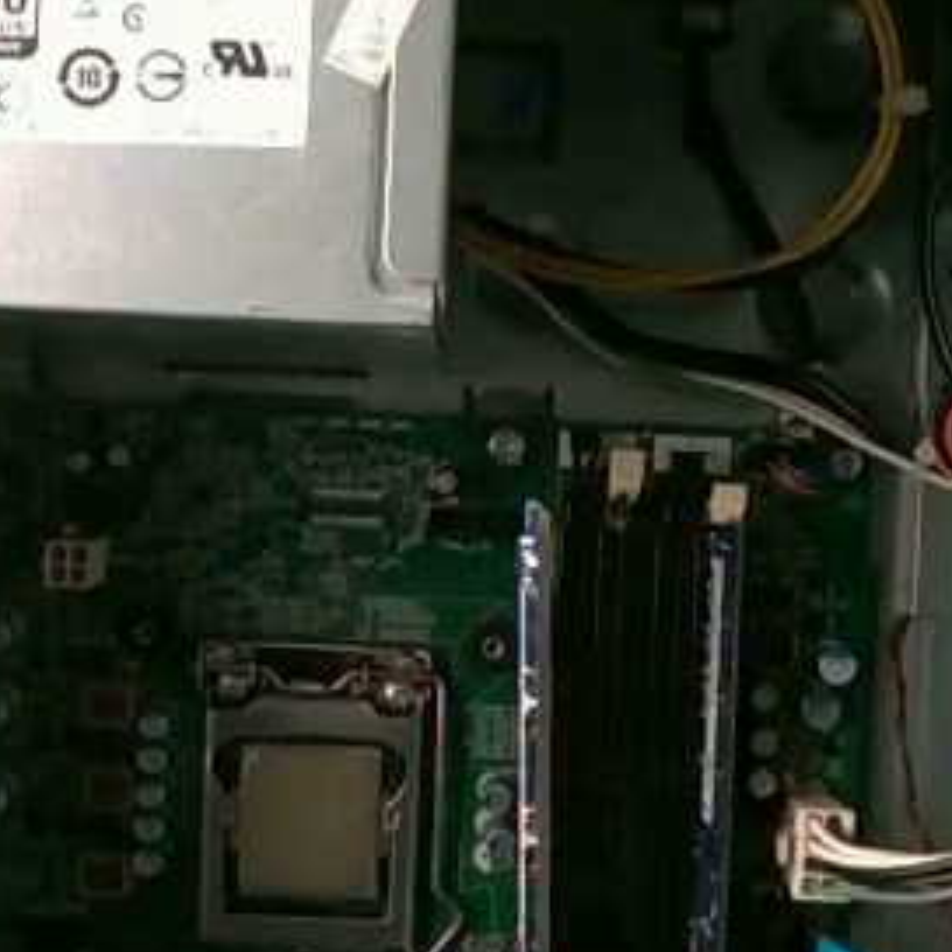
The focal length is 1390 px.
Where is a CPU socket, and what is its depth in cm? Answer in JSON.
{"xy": [313, 778], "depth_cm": 29.4}
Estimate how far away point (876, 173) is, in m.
0.256
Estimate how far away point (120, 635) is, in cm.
29.8
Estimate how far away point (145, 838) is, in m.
0.292
